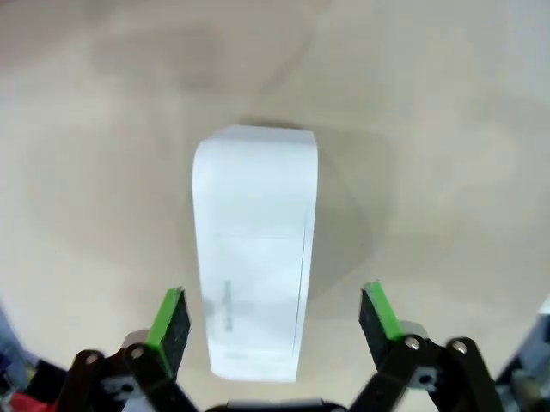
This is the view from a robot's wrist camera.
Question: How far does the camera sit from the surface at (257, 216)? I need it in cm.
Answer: ~11.7 cm

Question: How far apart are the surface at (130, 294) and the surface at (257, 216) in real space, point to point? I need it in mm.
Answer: ~175 mm

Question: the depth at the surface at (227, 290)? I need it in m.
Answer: ~0.130 m

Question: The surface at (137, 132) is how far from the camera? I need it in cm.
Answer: ~17.9 cm

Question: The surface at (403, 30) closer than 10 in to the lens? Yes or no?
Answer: yes

